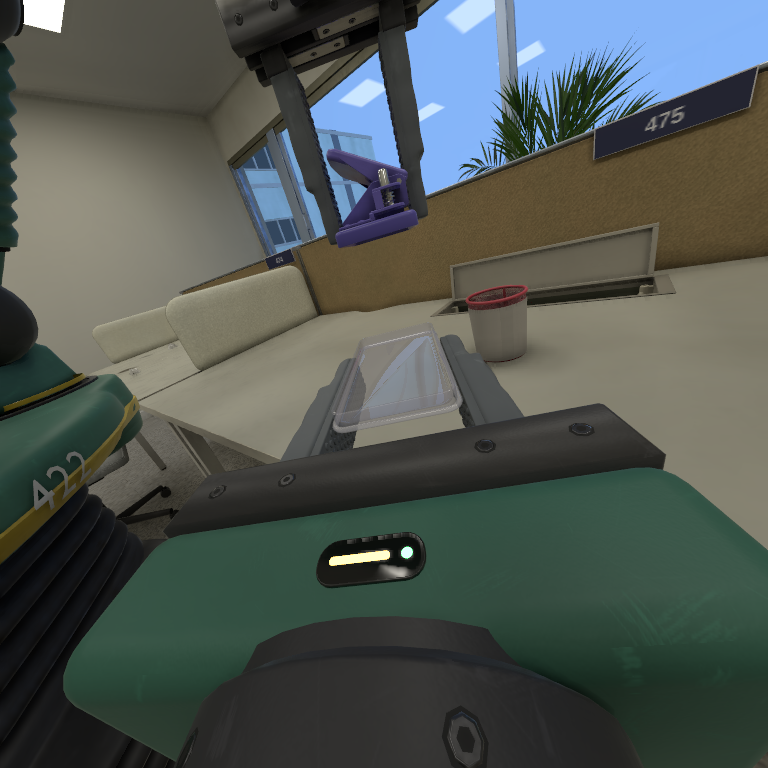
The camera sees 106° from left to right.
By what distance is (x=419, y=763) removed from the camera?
0.96 inches

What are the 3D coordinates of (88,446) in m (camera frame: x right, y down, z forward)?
(-0.275, 0.058, 0.266)

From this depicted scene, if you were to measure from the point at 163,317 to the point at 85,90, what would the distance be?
2410mm

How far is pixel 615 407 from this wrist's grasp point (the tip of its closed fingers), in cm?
25.5

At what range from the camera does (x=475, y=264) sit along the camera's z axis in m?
0.79

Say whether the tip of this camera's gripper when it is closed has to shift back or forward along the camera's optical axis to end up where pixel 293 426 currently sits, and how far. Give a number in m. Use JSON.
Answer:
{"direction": "forward", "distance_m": 0.258}

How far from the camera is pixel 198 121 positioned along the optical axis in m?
3.30

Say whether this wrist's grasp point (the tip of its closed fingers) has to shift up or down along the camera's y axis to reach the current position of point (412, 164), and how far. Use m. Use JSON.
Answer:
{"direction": "up", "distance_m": 0.134}

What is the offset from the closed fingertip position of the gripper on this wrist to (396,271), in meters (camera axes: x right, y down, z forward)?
(0.033, -0.380, 0.814)

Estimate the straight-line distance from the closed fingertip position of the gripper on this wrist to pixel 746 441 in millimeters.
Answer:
281

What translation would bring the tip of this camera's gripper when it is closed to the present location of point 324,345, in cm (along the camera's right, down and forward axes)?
(-18.3, -9.8, 64.1)

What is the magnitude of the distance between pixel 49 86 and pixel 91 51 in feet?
1.87

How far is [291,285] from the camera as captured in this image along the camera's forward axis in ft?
3.91

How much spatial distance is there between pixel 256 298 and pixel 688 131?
46.65 inches

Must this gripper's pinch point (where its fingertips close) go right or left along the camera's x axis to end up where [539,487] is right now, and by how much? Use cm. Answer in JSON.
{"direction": "right", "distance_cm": 1.7}

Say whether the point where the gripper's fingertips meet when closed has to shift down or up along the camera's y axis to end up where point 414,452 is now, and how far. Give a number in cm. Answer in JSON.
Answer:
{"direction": "down", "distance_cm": 3.0}

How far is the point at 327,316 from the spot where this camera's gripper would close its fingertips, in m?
1.13

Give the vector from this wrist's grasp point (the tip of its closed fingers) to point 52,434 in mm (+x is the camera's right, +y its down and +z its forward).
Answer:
(-297, 56, 62)

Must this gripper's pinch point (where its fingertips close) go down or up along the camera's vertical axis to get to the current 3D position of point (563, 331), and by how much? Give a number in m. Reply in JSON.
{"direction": "up", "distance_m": 0.076}

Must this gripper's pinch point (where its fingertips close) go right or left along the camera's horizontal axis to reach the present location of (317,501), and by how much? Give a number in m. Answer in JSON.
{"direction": "left", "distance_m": 0.026}
